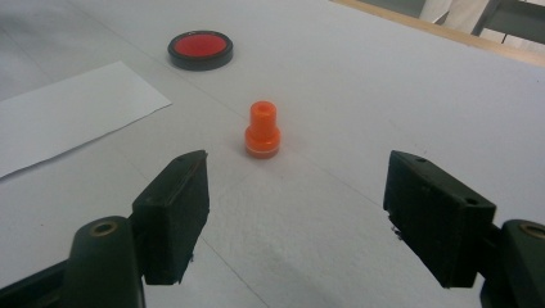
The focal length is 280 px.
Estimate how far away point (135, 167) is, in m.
0.196
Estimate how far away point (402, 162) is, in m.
0.088
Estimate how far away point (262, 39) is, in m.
0.343
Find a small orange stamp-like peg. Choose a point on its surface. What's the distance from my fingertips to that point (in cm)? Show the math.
Where the fingertips would meet: pixel (294, 169), depth: about 11.2 cm
Small orange stamp-like peg: pixel (261, 131), depth: about 19.1 cm
Forward = object depth - fingertip depth = 19.1 - 11.2 = 7.9 cm
Right of the fingertips: about -1.6 cm
Down from the fingertips: about -2.2 cm
Total distance = sqrt(forward^2 + right^2 + down^2) = sqrt(7.9^2 + (-1.6)^2 + (-2.2)^2) = 8.4 cm
